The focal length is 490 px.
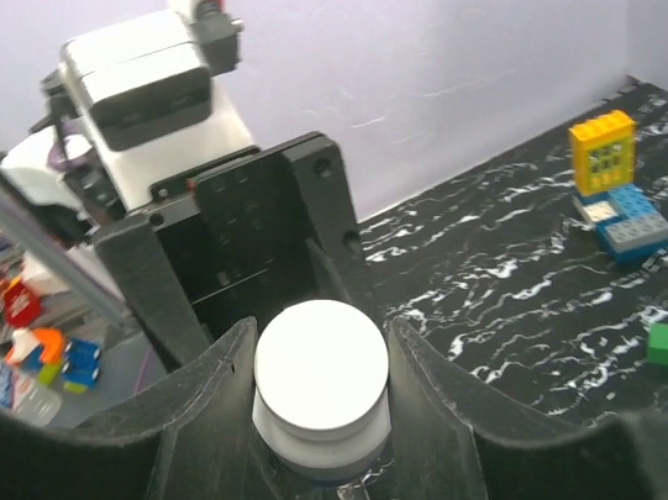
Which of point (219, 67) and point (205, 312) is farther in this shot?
point (205, 312)

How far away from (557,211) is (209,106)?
66.3 centimetres

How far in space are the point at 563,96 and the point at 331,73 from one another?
451 mm

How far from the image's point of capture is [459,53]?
2.608ft

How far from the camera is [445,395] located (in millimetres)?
97

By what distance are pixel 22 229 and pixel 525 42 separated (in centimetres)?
85.8

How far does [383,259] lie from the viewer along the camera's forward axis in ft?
2.596

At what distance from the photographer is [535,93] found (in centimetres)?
87.8

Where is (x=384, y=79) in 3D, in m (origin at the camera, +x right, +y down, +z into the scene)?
(0.081, -0.273, 0.785)

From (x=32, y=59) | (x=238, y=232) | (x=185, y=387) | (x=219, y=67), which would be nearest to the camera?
(x=185, y=387)

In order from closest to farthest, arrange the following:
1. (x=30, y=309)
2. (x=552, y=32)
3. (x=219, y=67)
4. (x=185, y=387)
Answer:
(x=185, y=387), (x=219, y=67), (x=552, y=32), (x=30, y=309)

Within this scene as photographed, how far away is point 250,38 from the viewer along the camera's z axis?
695mm

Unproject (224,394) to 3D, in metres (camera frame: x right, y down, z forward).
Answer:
(-0.026, 0.034, 0.111)

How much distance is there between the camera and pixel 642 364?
1.750 feet

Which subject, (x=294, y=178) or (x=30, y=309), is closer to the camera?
(x=294, y=178)

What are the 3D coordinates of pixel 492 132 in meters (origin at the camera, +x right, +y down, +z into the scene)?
(0.292, -0.216, 0.903)

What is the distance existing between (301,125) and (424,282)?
1.050 ft

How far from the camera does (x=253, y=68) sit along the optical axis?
0.720 meters

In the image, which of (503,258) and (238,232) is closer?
(238,232)

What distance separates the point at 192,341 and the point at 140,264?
3.4cm

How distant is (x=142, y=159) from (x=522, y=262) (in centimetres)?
60.8

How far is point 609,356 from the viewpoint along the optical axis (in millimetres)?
553

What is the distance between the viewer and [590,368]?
552 mm
